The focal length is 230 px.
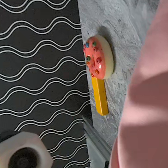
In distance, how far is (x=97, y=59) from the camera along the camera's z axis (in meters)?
0.371

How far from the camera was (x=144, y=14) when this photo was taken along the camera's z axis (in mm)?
280

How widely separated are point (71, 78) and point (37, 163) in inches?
16.87

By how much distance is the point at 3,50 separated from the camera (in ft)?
1.718

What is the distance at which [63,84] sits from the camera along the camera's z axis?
590 millimetres

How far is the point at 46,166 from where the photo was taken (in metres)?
0.174

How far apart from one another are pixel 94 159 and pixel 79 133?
0.084 m

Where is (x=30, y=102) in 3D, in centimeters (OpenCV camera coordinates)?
(-11.4, 4.4, 57.5)

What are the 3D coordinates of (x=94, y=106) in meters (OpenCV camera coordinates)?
(0.027, 0.052, 0.543)

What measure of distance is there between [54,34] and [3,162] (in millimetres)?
416

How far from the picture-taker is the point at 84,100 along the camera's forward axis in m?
0.625

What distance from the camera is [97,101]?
46.6 centimetres

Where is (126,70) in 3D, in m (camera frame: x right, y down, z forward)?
(0.066, -0.019, 0.352)

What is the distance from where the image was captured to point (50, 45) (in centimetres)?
55.2

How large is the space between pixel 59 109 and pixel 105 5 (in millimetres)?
309

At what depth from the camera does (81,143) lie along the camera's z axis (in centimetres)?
66.7
